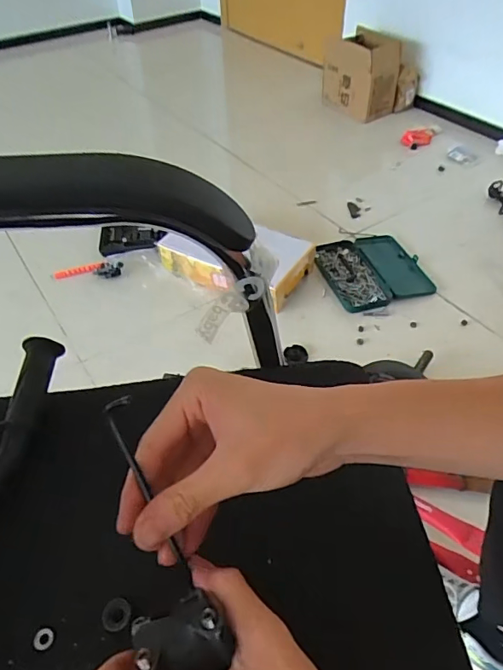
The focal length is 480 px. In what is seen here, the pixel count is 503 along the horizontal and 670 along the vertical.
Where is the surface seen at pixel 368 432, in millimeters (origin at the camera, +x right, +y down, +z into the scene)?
(64, 53, 263)

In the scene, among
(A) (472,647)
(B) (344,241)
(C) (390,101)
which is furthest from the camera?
(C) (390,101)

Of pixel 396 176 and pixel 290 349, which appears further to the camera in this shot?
pixel 396 176

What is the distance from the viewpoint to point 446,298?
3.861 feet

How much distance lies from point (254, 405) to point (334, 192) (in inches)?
70.86

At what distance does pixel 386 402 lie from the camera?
267 mm

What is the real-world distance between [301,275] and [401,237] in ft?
1.23

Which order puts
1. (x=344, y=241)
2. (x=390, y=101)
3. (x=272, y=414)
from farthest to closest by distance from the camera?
1. (x=390, y=101)
2. (x=344, y=241)
3. (x=272, y=414)

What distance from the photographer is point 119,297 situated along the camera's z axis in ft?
3.94

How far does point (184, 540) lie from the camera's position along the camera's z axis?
0.27 metres

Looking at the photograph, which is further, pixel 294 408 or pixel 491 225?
pixel 491 225

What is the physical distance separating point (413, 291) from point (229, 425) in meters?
1.02

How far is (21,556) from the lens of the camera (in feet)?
1.17

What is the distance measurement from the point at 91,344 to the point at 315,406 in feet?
2.86

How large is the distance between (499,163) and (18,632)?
1729 millimetres

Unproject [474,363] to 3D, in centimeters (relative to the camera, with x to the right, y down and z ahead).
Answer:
(48.2, 6.2, 104.9)

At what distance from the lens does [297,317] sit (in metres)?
1.12

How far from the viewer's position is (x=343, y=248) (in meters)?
1.27

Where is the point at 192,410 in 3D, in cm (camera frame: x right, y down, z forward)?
(-3.3, 4.1, 26.7)

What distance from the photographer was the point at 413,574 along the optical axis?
35.2 centimetres

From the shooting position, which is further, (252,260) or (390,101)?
(390,101)

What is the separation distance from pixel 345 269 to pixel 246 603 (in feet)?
3.48

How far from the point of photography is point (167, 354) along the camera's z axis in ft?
3.52
